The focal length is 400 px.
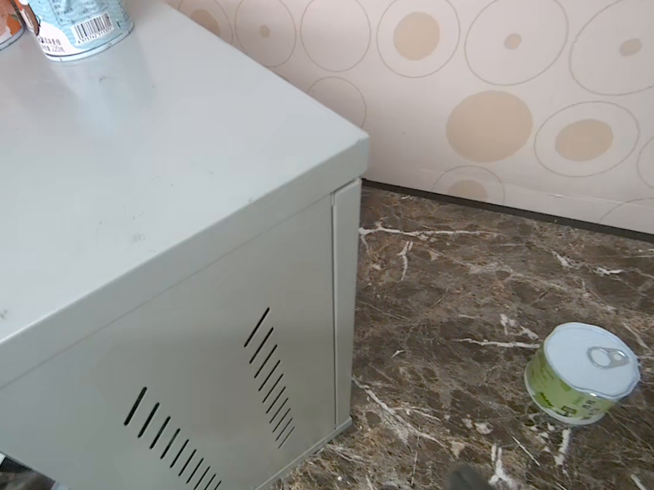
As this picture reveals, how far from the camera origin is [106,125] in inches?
8.35

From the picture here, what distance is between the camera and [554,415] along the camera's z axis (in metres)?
0.46

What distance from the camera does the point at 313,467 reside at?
0.42 metres

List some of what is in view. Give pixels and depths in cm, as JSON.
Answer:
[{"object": "green can", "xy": [580, 374], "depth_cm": 43.3}]

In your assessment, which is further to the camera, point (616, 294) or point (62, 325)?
point (616, 294)

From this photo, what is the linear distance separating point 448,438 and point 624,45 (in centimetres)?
44.4

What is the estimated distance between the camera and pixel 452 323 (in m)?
0.54

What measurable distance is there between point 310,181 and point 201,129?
0.220 ft

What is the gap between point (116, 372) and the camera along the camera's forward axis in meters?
0.17

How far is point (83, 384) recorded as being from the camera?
0.533 ft

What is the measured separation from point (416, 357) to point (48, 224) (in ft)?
1.43

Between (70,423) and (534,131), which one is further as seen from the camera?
(534,131)

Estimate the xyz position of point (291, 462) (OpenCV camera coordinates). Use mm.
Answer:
(-38, 207, 402)

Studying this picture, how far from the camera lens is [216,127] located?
204 millimetres

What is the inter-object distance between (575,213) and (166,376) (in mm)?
647

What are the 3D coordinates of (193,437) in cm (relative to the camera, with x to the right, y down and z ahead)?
(-9.0, 12.2, 25.5)

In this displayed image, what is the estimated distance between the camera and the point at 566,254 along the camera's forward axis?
0.60 meters
